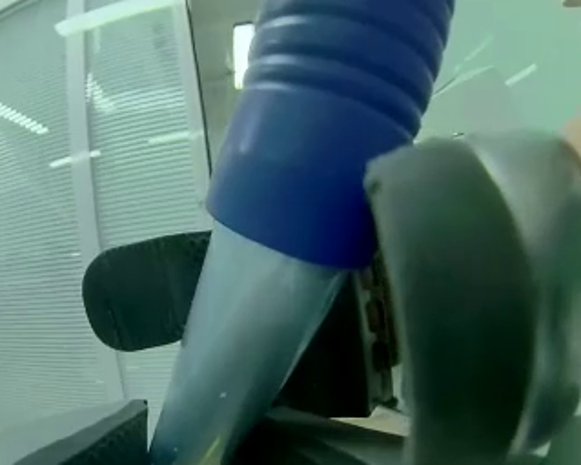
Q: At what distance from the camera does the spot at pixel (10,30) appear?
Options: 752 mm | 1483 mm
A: 752 mm
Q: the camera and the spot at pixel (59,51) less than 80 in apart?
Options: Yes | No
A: Yes
